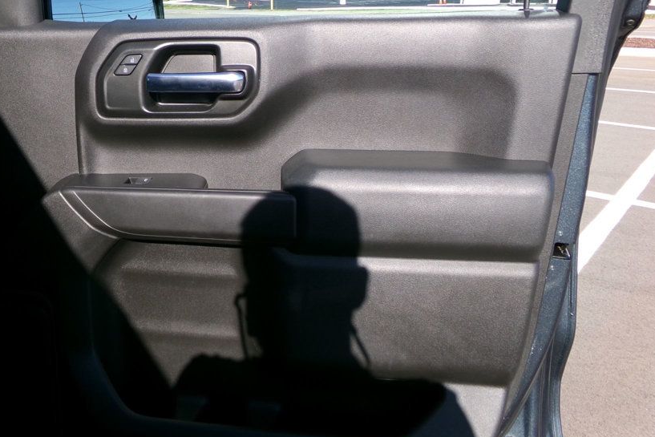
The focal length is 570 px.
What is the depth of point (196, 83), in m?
0.791
